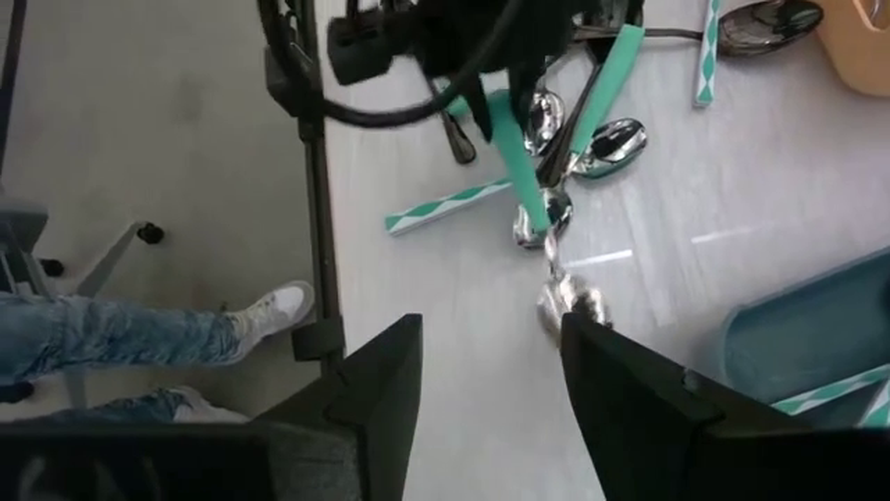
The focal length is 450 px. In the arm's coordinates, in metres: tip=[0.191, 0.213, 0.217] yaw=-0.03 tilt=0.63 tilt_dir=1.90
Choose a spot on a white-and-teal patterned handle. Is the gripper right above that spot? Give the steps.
White-and-teal patterned handle: at (808, 401)
Spot straight below the gripper: (538, 345)
Gap right in the image ≈ 0.158 m
Gap up in the image ≈ -0.033 m
Image right, in the arm's axes = (cos(yaw), sin(yaw)) = (cos(-0.03), sin(-0.03)) = (1.000, -0.030)
Image up, in the arm's axes = (-sin(yaw), cos(yaw)) = (0.030, 1.000)
Move = gap right × image right + gap up × image up = 0.158 × (1.000, -0.030) + (-0.033) × (0.030, 1.000) = (0.157, -0.038) m
Goal = tip + move = (0.191, 0.213) + (0.157, -0.038) = (0.348, 0.175) m
Distance to move = √(0.157² + (-0.038)²) = 0.162 m
Lined up (within 0.02 m)? 0.162 ≥ 0.02, so no
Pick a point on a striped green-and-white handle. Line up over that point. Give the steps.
Striped green-and-white handle: at (403, 221)
Spot straight below the gripper: (538, 345)
Gap right in the image ≈ -0.100 m
Gap up in the image ≈ 0.095 m
Image right, in the arm's axes = (cos(yaw), sin(yaw)) = (cos(-0.03), sin(-0.03)) = (1.000, -0.030)
Image up, in the arm's axes = (-sin(yaw), cos(yaw)) = (0.030, 1.000)
Move = gap right × image right + gap up × image up = -0.100 × (1.000, -0.030) + 0.095 × (0.030, 1.000) = (-0.097, 0.098) m
Goal = tip + move = (0.191, 0.213) + (-0.097, 0.098) = (0.094, 0.311) m
Distance to move = √((-0.097)² + 0.098²) = 0.138 m
Lined up to begin with (within 0.02 m)? 0.138 ≥ 0.02, so no
